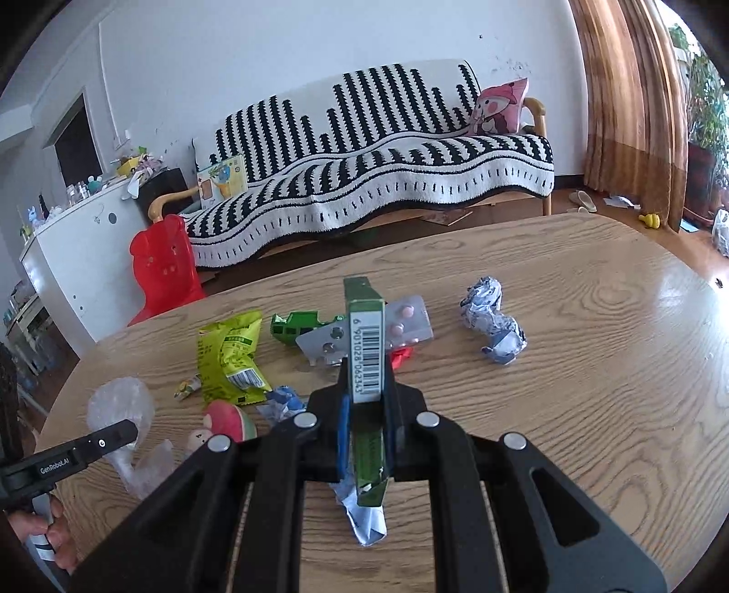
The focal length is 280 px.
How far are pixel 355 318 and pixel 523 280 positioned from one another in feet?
0.802

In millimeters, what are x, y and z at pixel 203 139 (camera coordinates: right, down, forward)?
(-933, -920, 1212)

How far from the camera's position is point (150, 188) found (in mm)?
1164

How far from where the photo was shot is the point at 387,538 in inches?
4.62

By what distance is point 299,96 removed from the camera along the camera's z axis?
1.153 metres

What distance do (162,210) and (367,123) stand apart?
1.069m

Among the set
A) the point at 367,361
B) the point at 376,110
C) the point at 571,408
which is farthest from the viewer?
the point at 376,110

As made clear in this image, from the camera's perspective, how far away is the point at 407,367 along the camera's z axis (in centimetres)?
22.0

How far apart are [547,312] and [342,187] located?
77.6cm

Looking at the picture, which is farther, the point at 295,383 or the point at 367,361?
the point at 295,383

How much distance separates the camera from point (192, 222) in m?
0.927

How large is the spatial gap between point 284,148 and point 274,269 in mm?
680

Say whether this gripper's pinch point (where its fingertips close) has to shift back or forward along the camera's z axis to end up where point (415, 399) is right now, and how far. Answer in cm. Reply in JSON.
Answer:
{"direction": "back", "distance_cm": 3.7}

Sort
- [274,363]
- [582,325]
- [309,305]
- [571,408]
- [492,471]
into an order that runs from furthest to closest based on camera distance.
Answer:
[309,305]
[274,363]
[582,325]
[571,408]
[492,471]

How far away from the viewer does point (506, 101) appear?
32.00 inches

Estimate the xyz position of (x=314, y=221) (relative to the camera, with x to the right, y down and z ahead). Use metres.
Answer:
(-0.170, -0.256, 0.887)

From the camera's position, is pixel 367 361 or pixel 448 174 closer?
pixel 367 361

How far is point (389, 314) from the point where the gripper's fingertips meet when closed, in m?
0.097

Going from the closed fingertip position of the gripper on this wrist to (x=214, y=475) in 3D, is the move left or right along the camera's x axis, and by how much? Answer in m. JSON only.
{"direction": "left", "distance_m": 0.039}

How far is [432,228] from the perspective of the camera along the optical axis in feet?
4.675

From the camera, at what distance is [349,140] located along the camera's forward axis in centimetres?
120.9

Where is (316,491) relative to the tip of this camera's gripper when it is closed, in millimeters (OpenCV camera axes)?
(-34, 89, 22)

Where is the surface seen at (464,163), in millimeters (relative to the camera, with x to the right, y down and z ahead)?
(324, -452, 808)

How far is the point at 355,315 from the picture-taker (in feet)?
0.310

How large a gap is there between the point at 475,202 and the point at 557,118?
136.9cm

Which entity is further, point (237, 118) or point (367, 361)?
point (237, 118)

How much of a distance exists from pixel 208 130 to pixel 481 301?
1.710 m
